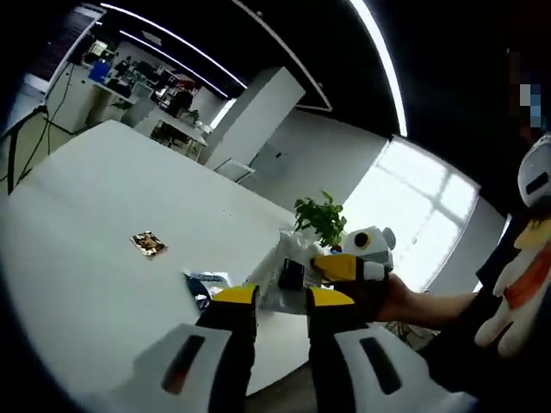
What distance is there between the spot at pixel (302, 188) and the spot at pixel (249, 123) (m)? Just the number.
1.45

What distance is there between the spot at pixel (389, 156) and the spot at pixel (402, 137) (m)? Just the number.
0.43

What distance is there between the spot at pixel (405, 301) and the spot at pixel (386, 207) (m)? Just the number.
2.47

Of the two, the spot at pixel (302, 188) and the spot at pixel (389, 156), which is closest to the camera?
spot at pixel (389, 156)

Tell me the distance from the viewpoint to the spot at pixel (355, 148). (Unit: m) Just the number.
2.82

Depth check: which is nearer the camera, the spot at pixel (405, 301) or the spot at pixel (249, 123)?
spot at pixel (405, 301)

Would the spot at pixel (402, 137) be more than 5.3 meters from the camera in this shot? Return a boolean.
False

